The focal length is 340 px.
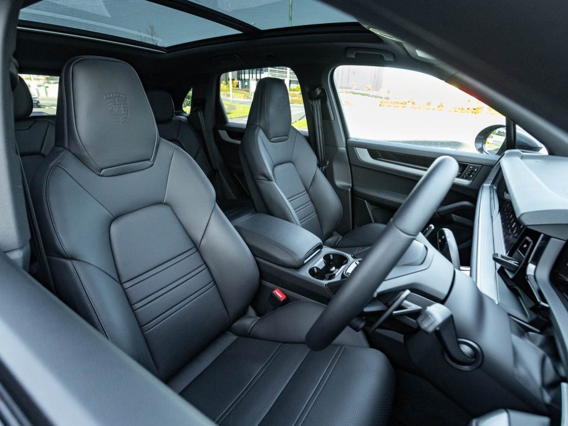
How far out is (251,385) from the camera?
115 cm

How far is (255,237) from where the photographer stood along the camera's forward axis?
172 cm

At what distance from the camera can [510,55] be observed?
0.61 m

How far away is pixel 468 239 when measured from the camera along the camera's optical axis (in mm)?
2335

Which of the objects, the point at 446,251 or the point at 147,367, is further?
the point at 446,251

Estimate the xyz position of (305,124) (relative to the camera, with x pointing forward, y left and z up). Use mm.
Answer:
(2929, -179, 761)

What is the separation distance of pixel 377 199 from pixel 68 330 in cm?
237

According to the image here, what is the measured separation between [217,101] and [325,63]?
1.30 m

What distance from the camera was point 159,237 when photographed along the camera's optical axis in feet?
4.19

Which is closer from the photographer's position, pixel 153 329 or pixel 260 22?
pixel 153 329

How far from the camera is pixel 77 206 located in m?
1.05

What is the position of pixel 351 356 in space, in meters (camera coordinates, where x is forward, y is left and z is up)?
(1.21, -0.24, -0.51)

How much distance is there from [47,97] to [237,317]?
2.44 m

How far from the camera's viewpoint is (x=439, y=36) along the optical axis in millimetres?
649

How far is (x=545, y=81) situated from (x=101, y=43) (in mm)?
2947

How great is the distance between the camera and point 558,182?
97cm

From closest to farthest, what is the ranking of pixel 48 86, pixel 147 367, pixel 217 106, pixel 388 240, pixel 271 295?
1. pixel 388 240
2. pixel 147 367
3. pixel 271 295
4. pixel 48 86
5. pixel 217 106

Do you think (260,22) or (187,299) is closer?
(187,299)

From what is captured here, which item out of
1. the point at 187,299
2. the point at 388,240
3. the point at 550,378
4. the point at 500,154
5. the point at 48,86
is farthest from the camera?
the point at 48,86

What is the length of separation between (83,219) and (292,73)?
2.22 meters

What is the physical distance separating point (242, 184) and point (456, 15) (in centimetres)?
290

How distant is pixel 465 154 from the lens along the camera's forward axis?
7.51 feet

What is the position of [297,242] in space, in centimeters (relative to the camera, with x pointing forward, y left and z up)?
(167, -6, -15)
